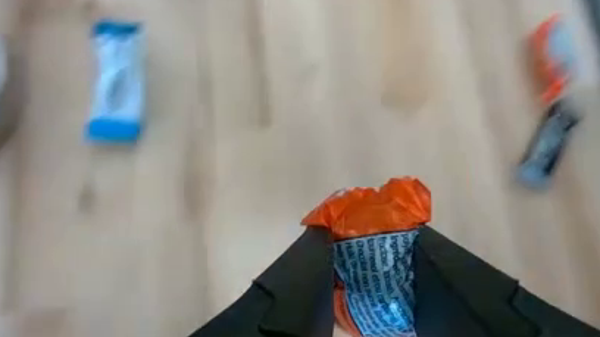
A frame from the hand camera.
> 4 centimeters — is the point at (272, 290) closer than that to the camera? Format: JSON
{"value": false}
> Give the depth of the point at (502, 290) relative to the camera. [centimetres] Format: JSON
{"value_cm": 7.2}
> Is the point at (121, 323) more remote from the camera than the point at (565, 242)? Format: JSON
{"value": false}
